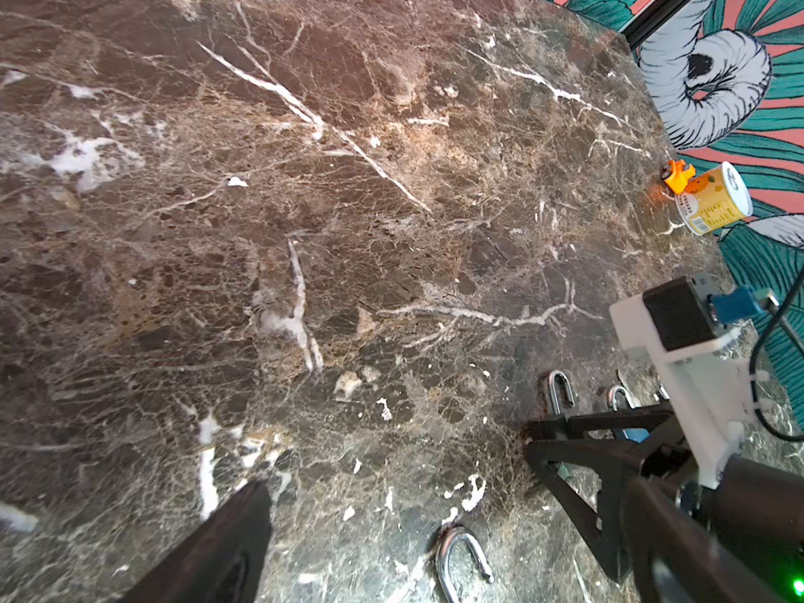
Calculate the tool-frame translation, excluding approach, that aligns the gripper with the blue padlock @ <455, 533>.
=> right by 0.4 inches and down by 5.0 inches
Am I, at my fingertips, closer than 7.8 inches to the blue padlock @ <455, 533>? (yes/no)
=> yes
